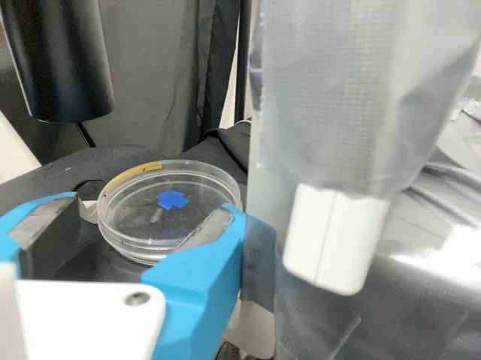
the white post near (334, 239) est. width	0.8 in
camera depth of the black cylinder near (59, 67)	6.4 in
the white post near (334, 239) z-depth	3.1 in
